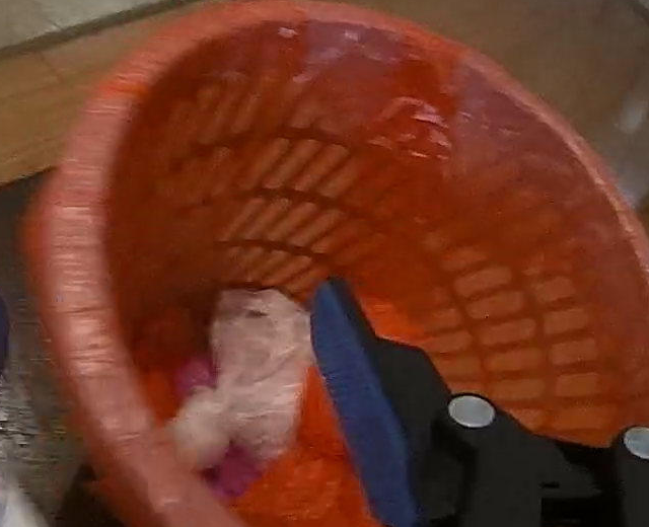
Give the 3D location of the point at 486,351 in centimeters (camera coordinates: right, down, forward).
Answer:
(10.1, 5.6, 37.7)

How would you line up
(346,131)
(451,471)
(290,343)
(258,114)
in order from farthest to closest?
1. (290,343)
2. (346,131)
3. (258,114)
4. (451,471)

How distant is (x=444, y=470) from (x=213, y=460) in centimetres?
31.3

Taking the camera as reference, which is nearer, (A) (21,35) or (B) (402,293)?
(B) (402,293)

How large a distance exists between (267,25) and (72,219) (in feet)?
0.467

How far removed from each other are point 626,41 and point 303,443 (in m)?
3.159

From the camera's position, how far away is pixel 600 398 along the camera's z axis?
11.27 inches

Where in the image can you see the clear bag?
[251, 368]

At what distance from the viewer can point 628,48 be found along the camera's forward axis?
2.772m

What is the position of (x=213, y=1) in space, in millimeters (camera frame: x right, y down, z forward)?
(-281, -694, 1540)

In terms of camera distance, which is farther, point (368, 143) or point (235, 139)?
point (368, 143)

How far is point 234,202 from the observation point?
1.208 feet

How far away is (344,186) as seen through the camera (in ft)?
1.253

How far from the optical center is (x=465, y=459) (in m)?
0.080

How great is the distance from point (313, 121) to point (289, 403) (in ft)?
0.536

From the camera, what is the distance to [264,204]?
1.259ft

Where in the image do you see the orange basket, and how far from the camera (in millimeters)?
(367, 244), 412 millimeters

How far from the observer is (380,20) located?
0.303 metres

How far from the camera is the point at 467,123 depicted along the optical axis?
336 mm
